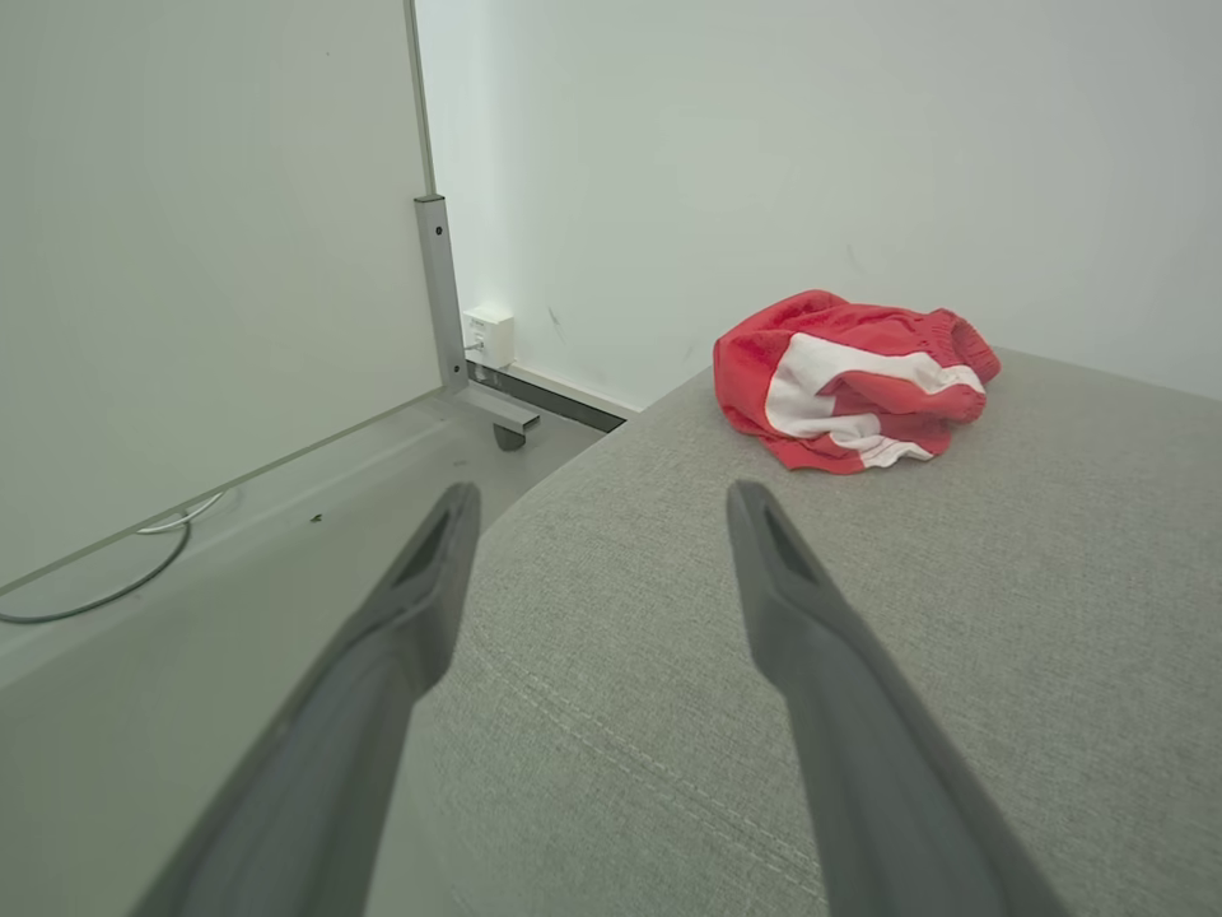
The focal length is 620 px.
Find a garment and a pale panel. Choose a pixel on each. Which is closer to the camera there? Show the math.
Garment: at (852, 380), depth ≈ 32.6 cm
Pale panel: at (61, 280), depth ≈ 61.0 cm
Depths: 32.6 < 61.0
Closer to the camera: garment
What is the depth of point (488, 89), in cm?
92.2
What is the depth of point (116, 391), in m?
0.682
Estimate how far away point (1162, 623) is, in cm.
25.0
